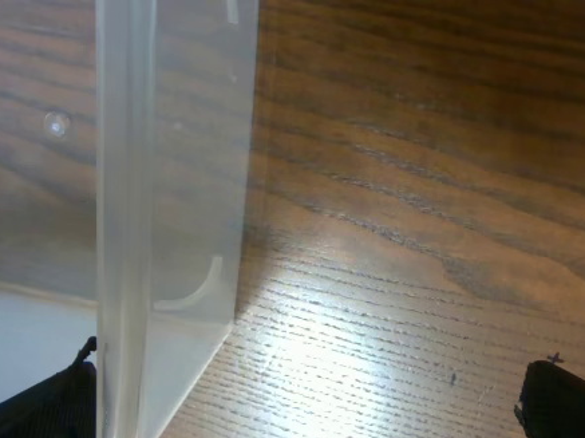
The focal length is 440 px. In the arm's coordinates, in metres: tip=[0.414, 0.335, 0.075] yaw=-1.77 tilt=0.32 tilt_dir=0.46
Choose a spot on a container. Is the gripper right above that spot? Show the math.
Container: pixel (70, 102)
Spot straight below the gripper: (351, 290)
Gap right in the image ≈ -0.122 m
Gap up in the image ≈ 0.075 m
Image right, in the arm's axes = (cos(yaw), sin(yaw)) = (cos(-1.77), sin(-1.77)) = (-0.198, -0.980)
Image up, in the arm's axes = (-sin(yaw), cos(yaw)) = (0.980, -0.198)
Move = gap right * image right + gap up * image up = -0.122 * (-0.198, -0.980) + 0.075 * (0.980, -0.198) = (0.098, 0.105) m
Target = tip + move = (0.414, 0.335) + (0.098, 0.105) = (0.512, 0.440) m
Length of the move = sqrt(0.098^2 + 0.105^2) = 0.144 m
Lined up (within 0.02 m)? 0.144 >= 0.02, so no
